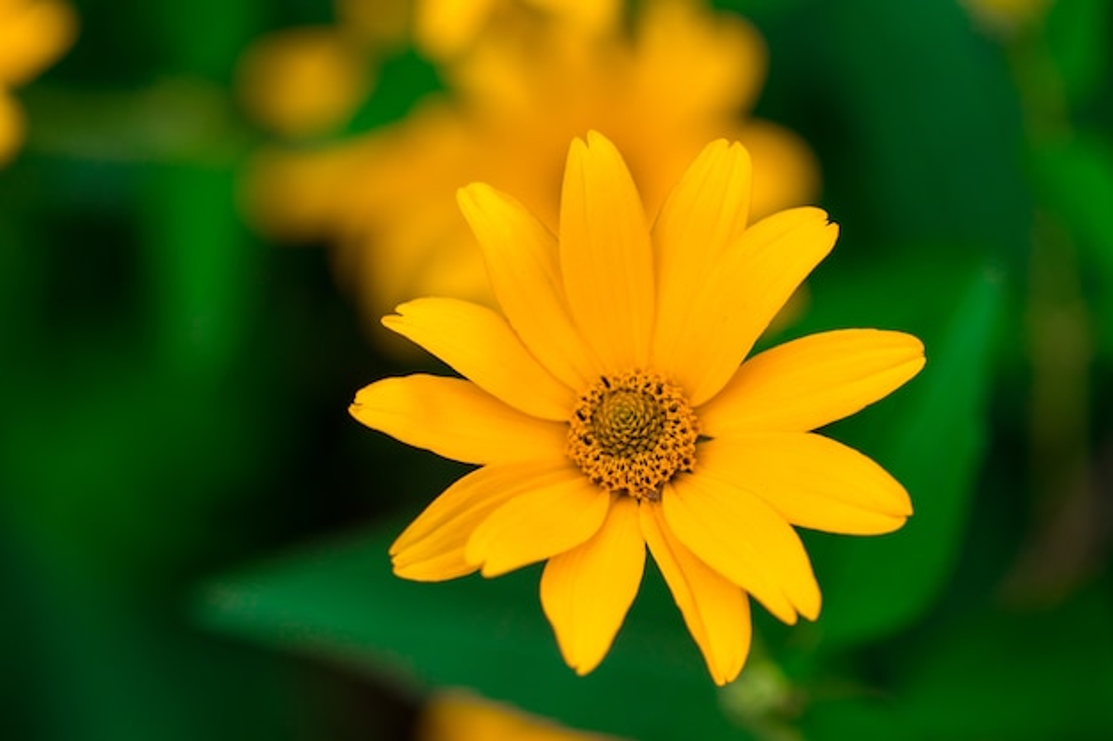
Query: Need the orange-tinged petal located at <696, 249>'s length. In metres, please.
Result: 0.027 meters
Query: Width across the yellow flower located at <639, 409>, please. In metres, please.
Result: 0.060 meters
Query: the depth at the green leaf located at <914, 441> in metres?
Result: 0.301 meters
